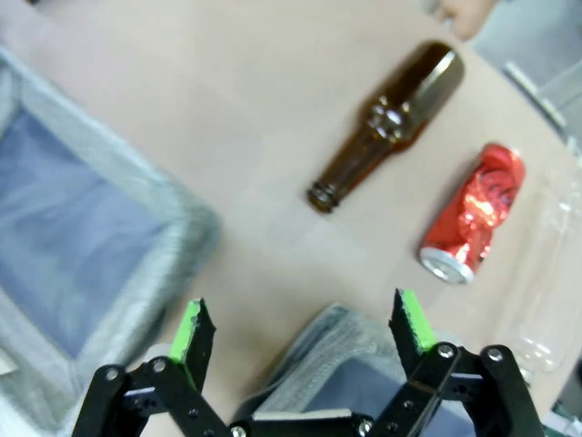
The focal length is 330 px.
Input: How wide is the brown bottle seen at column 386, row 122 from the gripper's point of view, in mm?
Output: 45 mm.
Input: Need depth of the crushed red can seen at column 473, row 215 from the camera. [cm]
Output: 24.3 cm.
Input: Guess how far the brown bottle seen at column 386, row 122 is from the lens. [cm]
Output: 24.4 cm.
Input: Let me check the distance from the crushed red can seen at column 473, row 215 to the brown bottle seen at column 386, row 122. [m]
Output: 0.104 m.
